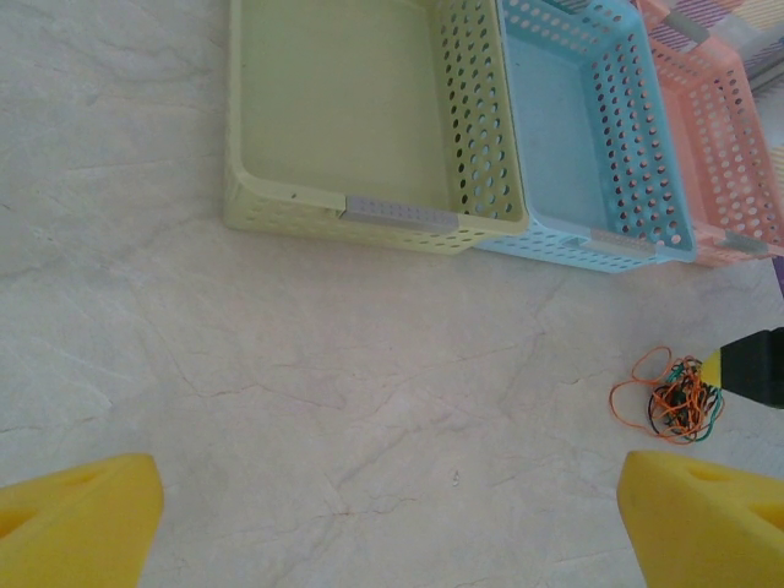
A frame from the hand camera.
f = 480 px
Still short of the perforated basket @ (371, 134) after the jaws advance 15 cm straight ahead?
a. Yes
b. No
a
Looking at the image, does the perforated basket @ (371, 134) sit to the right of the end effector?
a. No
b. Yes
a
